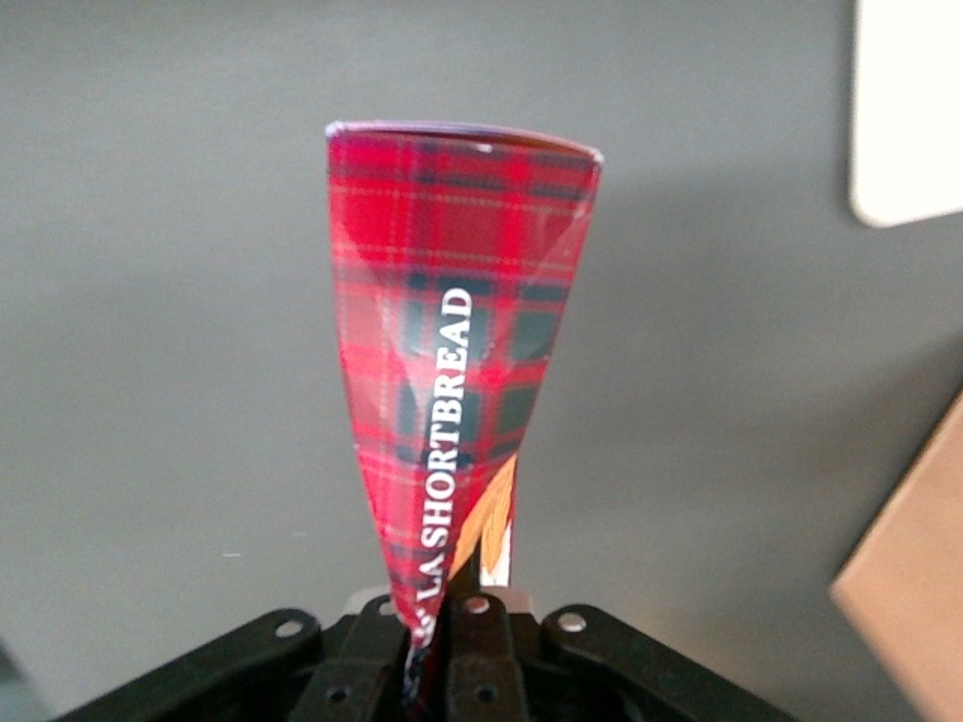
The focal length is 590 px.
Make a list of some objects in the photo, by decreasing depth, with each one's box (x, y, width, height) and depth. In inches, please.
1. brown cardboard box: [832, 396, 131, 326]; 22.5 in
2. white plastic object: [850, 0, 113, 227]; 18.4 in

